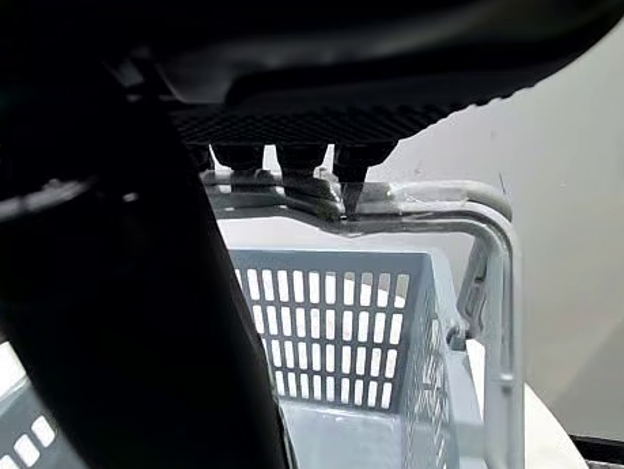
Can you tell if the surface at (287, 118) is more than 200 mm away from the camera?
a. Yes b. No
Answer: b
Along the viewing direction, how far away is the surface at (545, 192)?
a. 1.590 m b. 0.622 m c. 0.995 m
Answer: b
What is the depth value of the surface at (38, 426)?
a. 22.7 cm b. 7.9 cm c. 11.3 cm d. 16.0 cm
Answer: a
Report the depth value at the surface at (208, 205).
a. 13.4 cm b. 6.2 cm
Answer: b
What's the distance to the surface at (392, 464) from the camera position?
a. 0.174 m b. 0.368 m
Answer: b
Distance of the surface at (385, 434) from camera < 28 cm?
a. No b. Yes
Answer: a
